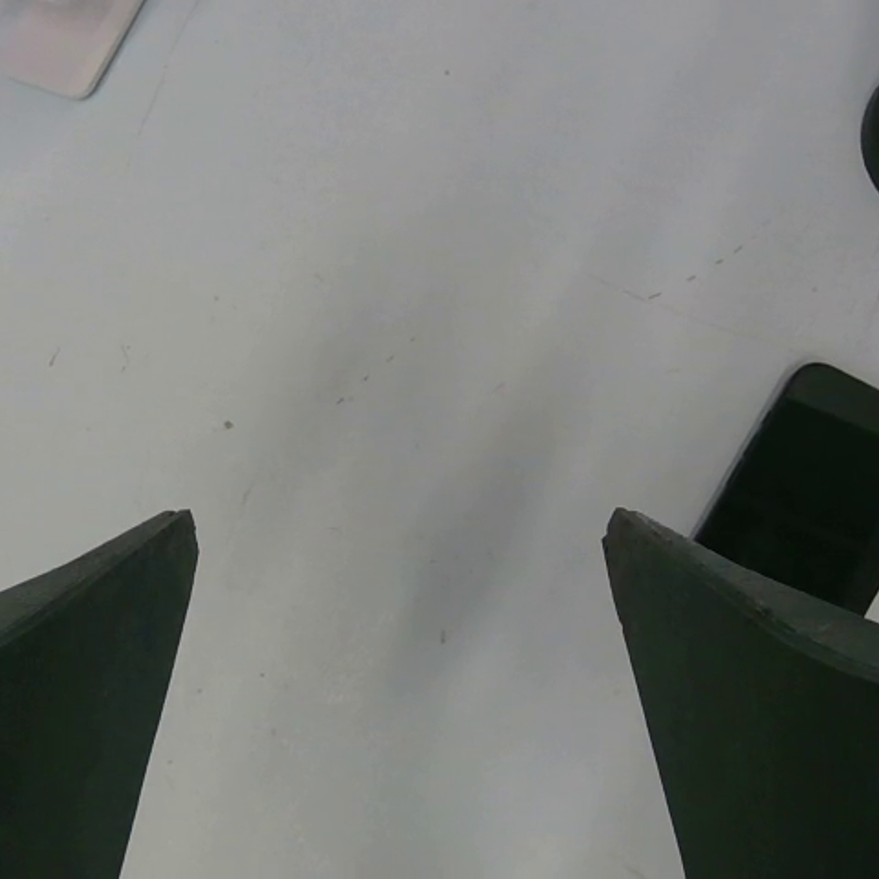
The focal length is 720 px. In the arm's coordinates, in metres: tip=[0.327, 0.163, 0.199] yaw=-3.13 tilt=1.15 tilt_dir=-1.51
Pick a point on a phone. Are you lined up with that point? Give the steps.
Phone: pixel (828, 489)
Spot straight below the gripper: (454, 584)
Offset right in the image ≈ 0.158 m
Offset up in the image ≈ 0.035 m
Image right, in the arm's axes = (cos(yaw), sin(yaw)) = (cos(-3.13), sin(-3.13)) = (-1.000, -0.012)
Image up, in the arm's axes = (-sin(yaw), cos(yaw)) = (0.012, -1.000)
Move = offset right × image right + offset up × image up = 0.158 × (-1.000, -0.012) + 0.035 × (0.012, -1.000) = (-0.158, -0.037) m
New position = tip + move = (0.327, 0.163) + (-0.158, -0.037) = (0.169, 0.126) m
Length of the move = √((-0.158)² + (-0.037)²) = 0.162 m
Lined up (within 0.02 m)? 0.162 ≥ 0.02, so no
